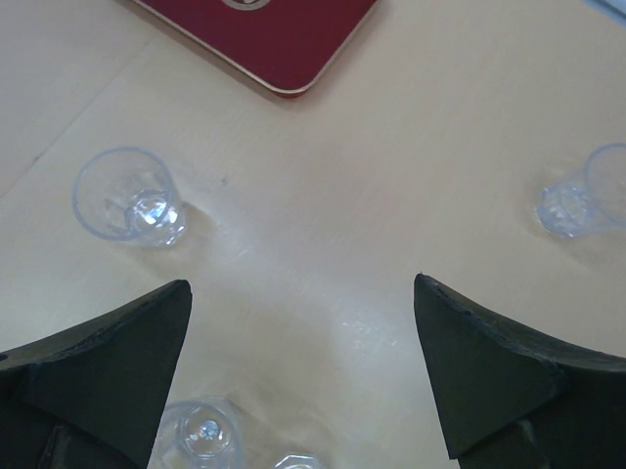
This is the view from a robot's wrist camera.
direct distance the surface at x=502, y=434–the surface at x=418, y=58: 35.9cm
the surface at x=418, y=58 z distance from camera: 36.4cm
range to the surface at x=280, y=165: 33.1cm
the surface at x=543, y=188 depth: 34.2cm
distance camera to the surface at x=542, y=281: 32.3cm
